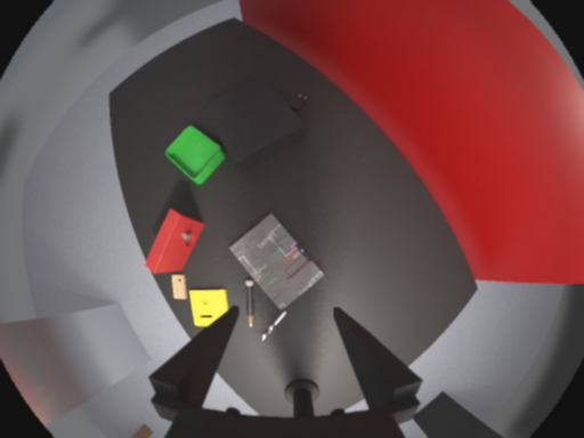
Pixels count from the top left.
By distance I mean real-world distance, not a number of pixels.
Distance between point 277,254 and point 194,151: 369 millimetres
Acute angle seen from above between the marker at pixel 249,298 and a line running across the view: 90°
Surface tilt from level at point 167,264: 90°
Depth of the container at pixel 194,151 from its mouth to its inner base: 33 millimetres
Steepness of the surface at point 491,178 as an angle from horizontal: 90°
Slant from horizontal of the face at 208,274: 0°
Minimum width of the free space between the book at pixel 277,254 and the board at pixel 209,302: 74 millimetres
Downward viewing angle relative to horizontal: 80°
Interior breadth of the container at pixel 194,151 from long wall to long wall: 104 millimetres
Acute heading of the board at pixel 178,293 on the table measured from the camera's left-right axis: 85°
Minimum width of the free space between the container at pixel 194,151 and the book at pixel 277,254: 185 millimetres
